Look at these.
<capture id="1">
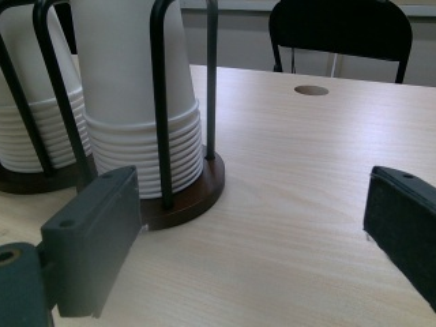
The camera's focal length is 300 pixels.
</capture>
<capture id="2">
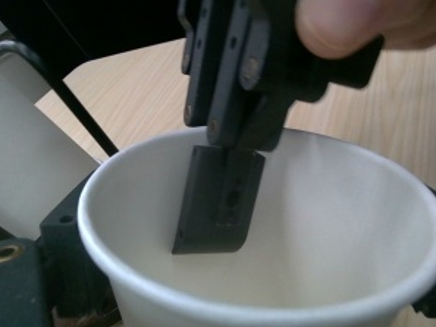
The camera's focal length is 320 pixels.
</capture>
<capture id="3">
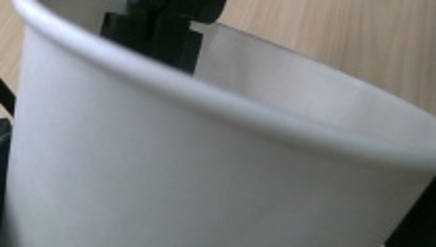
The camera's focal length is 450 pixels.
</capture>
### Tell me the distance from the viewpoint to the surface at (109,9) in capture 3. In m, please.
0.099

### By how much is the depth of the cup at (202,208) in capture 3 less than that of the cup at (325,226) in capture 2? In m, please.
0.045

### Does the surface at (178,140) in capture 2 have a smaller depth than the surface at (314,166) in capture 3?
Nope

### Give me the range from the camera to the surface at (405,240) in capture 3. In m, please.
0.084

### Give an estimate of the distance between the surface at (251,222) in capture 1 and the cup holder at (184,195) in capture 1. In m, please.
0.048

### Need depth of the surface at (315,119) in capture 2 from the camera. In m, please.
0.239

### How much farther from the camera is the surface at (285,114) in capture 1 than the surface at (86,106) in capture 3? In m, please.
0.300

